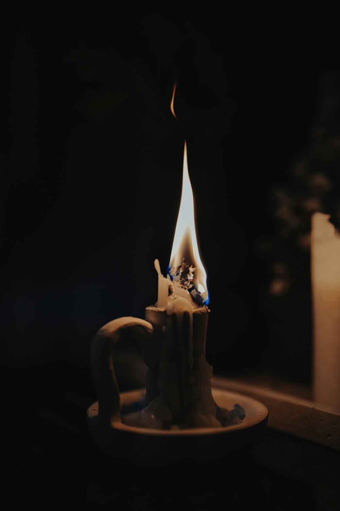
Would you say the candle holder seen at (169,398) is wider than 20 cm? -> no
Which is closest to the camera between the candle holder handle and the candle flame seen at (187,245)? -> candle holder handle
how big is the candle holder saucer lengthwise
[cm] Round it. -> 10
What's the straight distance from the candle flame seen at (187,245) over to the candle holder seen at (169,398) (cm)? Round it. -> 11
What is the longest dimension of the candle holder handle (cm)? Round it. -> 6
